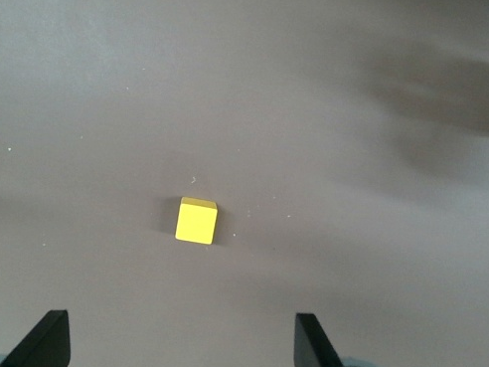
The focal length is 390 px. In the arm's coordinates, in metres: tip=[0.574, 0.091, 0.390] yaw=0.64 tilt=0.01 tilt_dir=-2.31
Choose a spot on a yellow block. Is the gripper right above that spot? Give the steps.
Yellow block: pixel (199, 213)
Spot straight below the gripper: (205, 191)
Gap right in the image ~ -0.007 m
Gap up in the image ~ -0.021 m
Image right, in the arm's axes = (cos(yaw), sin(yaw)) = (cos(0.64), sin(0.64)) = (0.802, 0.597)
Image up, in the arm's axes = (-sin(yaw), cos(yaw)) = (-0.597, 0.802)
Move = gap right * image right + gap up * image up = -0.007 * (0.802, 0.597) + (-0.021) * (-0.597, 0.802) = (0.007, -0.021) m
New position = tip + move = (0.574, 0.091) + (0.007, -0.021) = (0.581, 0.070) m
Length of the move = sqrt(0.007**2 + (-0.021)**2) = 0.022 m
Lined up (within 0.02 m)? 0.022 >= 0.02, so no
